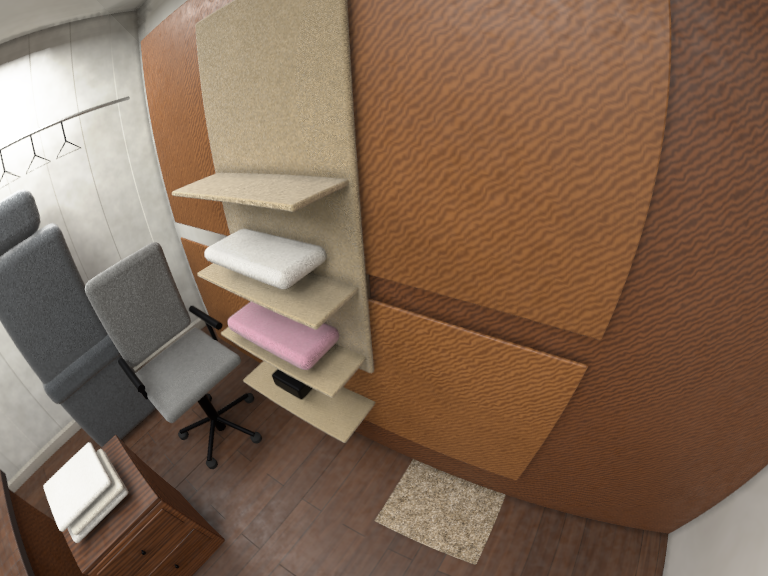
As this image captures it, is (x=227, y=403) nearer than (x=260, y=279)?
No

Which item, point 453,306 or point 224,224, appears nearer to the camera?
point 453,306

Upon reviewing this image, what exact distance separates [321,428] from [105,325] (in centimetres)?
117.9

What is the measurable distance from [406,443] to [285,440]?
28.76 inches

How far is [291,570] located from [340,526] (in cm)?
34.6

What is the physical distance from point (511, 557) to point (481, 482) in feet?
1.457

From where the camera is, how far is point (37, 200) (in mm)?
1141

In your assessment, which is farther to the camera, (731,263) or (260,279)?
(260,279)

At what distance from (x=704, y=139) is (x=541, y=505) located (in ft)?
5.561

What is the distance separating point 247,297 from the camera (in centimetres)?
101.9

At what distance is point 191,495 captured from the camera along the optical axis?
53.53 inches

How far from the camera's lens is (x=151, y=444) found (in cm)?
159.9

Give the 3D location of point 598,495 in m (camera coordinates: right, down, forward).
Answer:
(0.973, 0.942, 1.039)

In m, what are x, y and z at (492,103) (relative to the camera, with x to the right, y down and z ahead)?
(0.229, -0.389, 0.585)

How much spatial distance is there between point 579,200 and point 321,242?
752 millimetres

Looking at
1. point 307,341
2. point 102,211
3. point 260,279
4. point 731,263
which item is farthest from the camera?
point 102,211

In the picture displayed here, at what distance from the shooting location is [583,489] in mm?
1068

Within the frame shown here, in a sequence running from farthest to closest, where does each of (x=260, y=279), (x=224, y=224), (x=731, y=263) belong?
(x=224, y=224)
(x=260, y=279)
(x=731, y=263)

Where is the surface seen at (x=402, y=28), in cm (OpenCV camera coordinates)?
(4.2, -58.9, 57.5)

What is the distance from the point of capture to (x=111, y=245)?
173.1 cm

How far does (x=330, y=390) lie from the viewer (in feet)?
3.559

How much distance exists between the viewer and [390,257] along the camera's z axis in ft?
3.109

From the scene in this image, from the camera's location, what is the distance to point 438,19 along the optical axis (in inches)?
20.79
